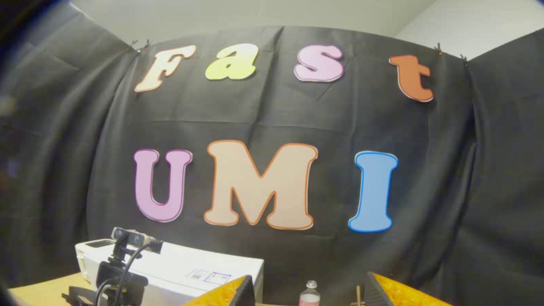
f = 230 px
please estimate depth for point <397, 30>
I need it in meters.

1.489 m

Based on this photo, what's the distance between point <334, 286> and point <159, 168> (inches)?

32.1 in

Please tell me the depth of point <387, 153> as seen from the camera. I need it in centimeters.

68.6 cm

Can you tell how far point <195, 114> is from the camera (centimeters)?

80.9 cm

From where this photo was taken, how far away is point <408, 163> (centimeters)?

67.0 cm

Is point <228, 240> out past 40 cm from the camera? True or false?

true

